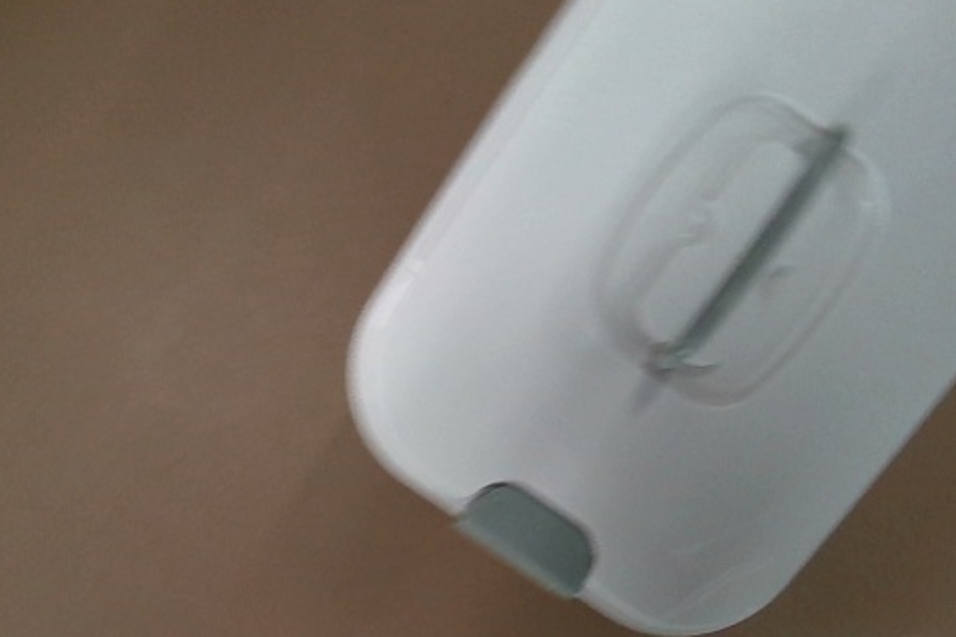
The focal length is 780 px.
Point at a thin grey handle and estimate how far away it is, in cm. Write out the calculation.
Pixel: (670, 355)
Opposite edges: (661, 372), (847, 129)
Span in the image = √((847 - 661)² + (372 - 129)²) = 306 px
Actual span ≈ 13.4 cm
Depth = focal length × actual span / span in the image = 780 × 13.4 / 306 = 34.2 cm
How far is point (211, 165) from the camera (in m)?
0.469
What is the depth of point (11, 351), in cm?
48.7
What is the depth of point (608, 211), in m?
0.344
